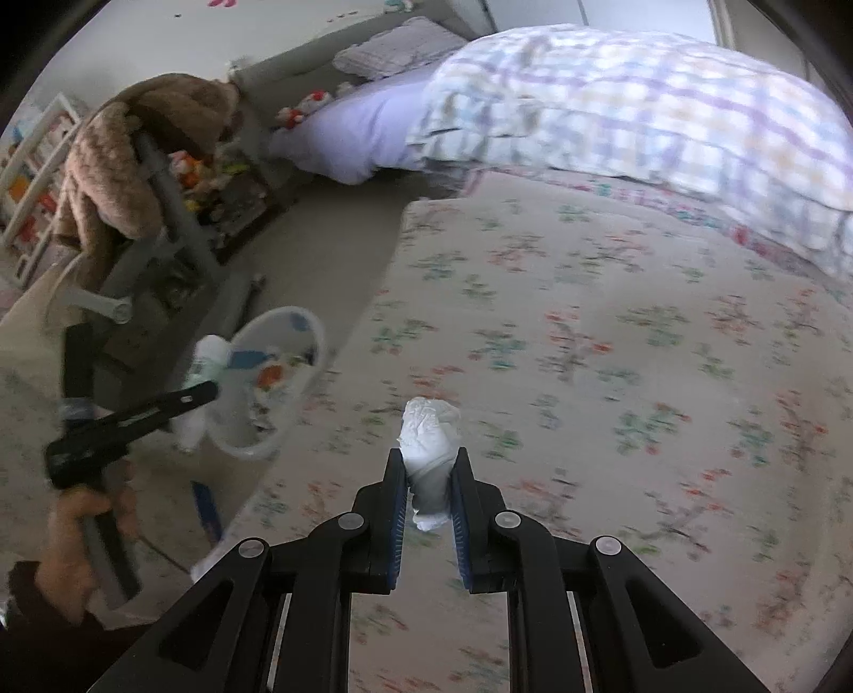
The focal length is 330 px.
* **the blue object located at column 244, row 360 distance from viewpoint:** 390 mm.
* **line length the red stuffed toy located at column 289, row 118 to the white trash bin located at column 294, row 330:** 1149 mm.
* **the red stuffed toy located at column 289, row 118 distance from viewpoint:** 909 mm.
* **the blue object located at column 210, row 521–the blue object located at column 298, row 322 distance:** 583 mm.
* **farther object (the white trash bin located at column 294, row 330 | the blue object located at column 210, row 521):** The blue object.
